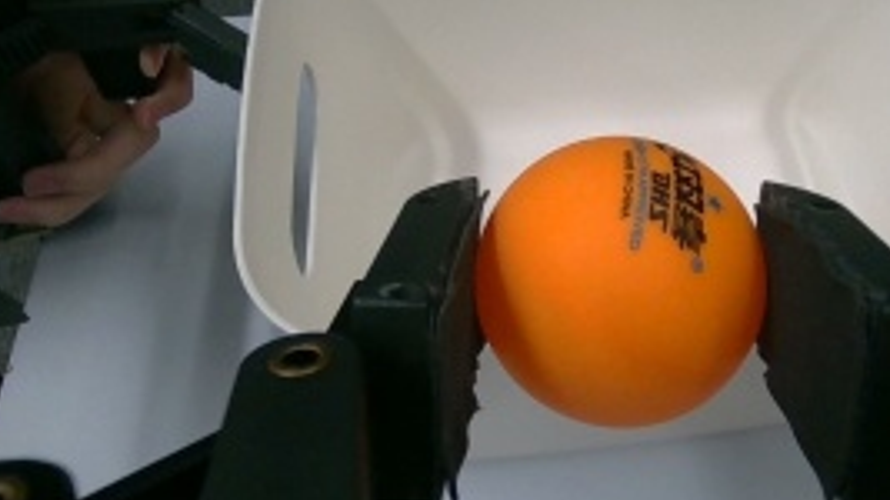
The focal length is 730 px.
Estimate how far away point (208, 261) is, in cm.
33.8
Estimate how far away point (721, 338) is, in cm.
7.6
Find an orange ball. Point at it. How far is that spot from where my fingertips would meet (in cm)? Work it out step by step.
Where the fingertips would meet: pixel (602, 225), depth ≈ 11.2 cm
Orange ball: pixel (621, 275), depth ≈ 7.1 cm
Forward = object depth - fingertip depth = 7.1 - 11.2 = -4.1 cm
Right of the fingertips ≈ -0.1 cm
Down from the fingertips ≈ 0.2 cm
Total distance = √(forward² + right² + down²) = √((-4.1)² + (-0.1)² + 0.2²) = 4.1 cm
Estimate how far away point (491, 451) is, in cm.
27.5
